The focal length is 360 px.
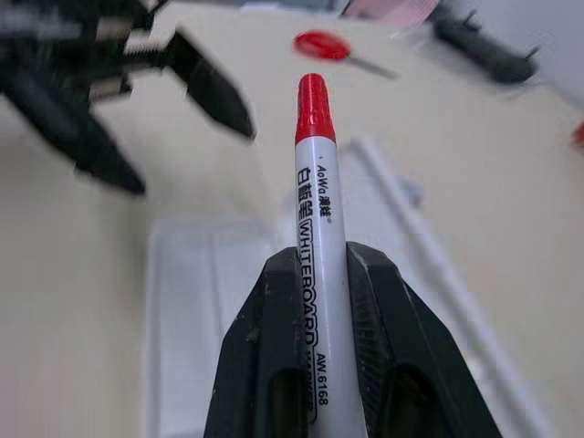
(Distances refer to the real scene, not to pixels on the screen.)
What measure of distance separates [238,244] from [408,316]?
0.225 meters

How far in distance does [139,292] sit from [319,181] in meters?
0.181

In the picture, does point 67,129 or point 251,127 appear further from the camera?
point 251,127

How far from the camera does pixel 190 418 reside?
7.77 inches

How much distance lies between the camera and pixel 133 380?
202mm

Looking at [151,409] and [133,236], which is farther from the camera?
[133,236]

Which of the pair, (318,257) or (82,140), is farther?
(82,140)

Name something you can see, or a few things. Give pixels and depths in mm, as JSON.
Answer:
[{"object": "red marker", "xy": [315, 206], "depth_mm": 100}]

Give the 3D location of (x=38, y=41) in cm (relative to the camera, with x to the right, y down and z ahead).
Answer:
(-9.8, -7.0, 14.1)

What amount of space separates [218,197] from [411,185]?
0.195 meters

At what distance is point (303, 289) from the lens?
8.7cm

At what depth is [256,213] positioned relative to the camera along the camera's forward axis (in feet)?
0.999

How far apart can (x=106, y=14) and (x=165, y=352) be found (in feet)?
0.598

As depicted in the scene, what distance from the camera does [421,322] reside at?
65 millimetres

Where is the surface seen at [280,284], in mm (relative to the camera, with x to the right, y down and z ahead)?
(-1, 13, 73)

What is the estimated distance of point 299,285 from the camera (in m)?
0.076

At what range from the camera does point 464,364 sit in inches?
2.37

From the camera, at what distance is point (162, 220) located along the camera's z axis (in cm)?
28.0
